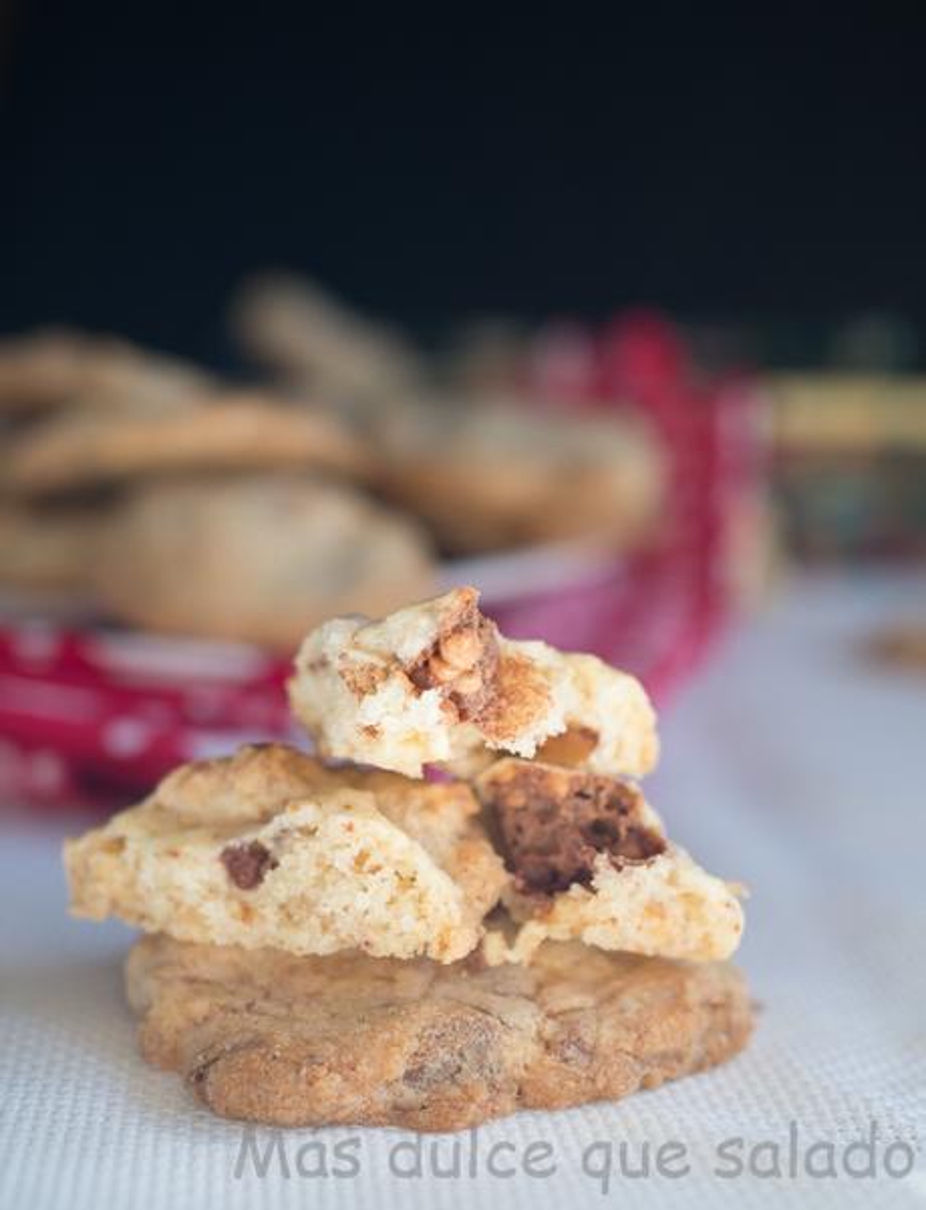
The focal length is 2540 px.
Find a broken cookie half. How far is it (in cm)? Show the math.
Location: (423, 1033)
Endpoints: (139, 1033), (749, 1027)
Size in the image = sqrt((749 - 139)^2 + (1033 - 1027)^2) = 610 px
Physical size: about 7.2 cm
Depth = focal length * physical size / size in the image = 2540 * 7.2 / 610 = 30.0 cm
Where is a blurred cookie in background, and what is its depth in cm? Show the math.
Location: (254, 556)
Endpoints: (97, 560), (431, 556)
Size in the image = sqrt((431 - 97)^2 + (560 - 556)^2) = 334 px
Physical size: about 6.1 cm
Depth = focal length * physical size / size in the image = 2540 * 6.1 / 334 = 46.4 cm
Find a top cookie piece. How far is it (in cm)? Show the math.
Location: (294, 858)
Endpoints: (65, 850), (504, 870)
Size in the image = sqrt((504 - 65)^2 + (870 - 850)^2) = 439 px
Physical size: about 5.2 cm
Depth = focal length * physical size / size in the image = 2540 * 5.2 / 439 = 30.1 cm
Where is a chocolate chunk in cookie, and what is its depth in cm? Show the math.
Location: (566, 824)
Endpoints: (484, 802), (665, 842)
Size in the image = sqrt((665 - 484)^2 + (842 - 802)^2) = 185 px
Physical size: about 2.2 cm
Depth = focal length * physical size / size in the image = 2540 * 2.2 / 185 = 30.2 cm
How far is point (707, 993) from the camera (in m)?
0.309
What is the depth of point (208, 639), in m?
0.451
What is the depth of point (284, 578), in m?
0.456
